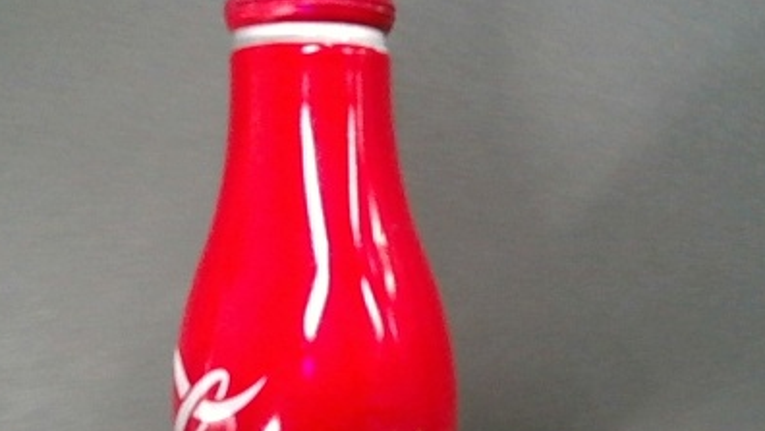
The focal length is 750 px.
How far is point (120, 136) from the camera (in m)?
0.175
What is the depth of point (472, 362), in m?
0.182
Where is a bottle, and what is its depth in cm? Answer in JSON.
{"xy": [313, 360], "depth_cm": 10.6}
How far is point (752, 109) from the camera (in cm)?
17.2
